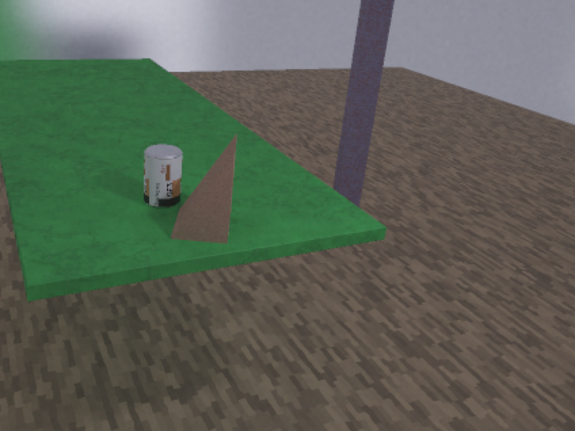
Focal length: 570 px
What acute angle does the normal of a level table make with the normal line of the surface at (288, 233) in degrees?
0

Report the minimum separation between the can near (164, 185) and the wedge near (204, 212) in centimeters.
1.4

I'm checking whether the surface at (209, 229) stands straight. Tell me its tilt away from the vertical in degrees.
0

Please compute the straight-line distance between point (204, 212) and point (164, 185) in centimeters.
14.5

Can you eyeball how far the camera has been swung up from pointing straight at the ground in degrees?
64

